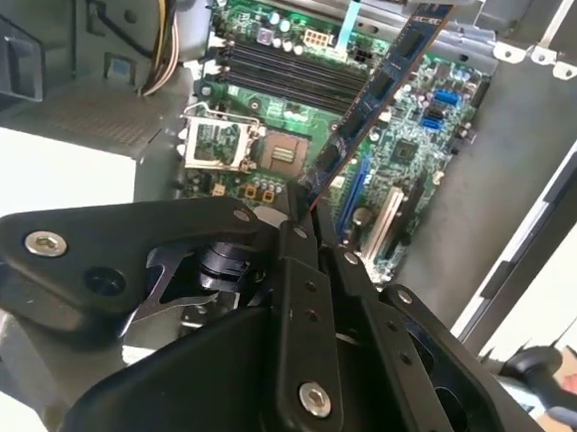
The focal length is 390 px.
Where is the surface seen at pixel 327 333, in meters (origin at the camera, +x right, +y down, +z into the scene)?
(0.008, 0.024, 0.079)

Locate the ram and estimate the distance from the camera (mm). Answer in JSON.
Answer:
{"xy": [379, 86], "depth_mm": 141}

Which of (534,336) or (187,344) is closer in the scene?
(187,344)

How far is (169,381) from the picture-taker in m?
0.061

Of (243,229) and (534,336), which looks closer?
(243,229)

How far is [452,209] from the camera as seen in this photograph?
0.365 m

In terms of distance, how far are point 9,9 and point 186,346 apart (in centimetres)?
24.7

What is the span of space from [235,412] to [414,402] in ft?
0.104

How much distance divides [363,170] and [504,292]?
0.166m

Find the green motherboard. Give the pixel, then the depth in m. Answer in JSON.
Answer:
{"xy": [409, 151], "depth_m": 0.374}

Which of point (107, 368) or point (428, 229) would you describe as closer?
point (107, 368)

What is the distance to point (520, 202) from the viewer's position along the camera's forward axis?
27.7 cm

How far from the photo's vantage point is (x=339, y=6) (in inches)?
12.69

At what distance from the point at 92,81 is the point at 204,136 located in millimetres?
102

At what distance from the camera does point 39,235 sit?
0.070 m

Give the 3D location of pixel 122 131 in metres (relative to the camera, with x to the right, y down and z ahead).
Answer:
(-0.107, -0.055, 0.254)

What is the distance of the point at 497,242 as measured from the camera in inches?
11.51

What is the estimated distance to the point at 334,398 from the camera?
0.212ft

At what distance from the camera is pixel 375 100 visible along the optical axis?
0.140m
